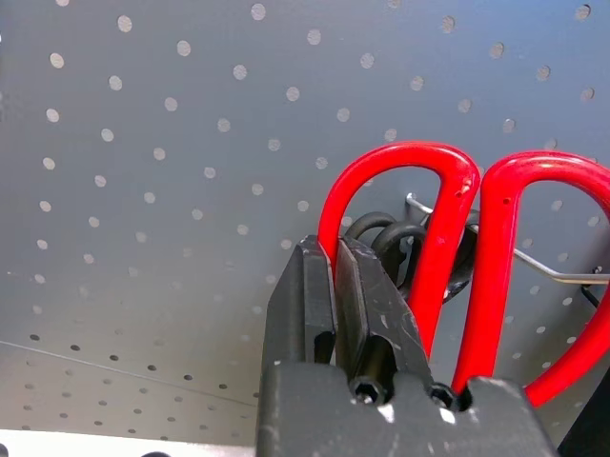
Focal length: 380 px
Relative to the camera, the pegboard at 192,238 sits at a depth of 0.203 meters.
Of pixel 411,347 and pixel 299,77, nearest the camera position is pixel 411,347.
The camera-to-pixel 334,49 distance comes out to 0.159 meters.
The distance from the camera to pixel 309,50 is 0.159 meters.
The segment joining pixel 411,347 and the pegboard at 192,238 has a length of 0.153 meters.
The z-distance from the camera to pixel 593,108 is 0.169 meters.
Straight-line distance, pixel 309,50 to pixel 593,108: 0.131 meters.
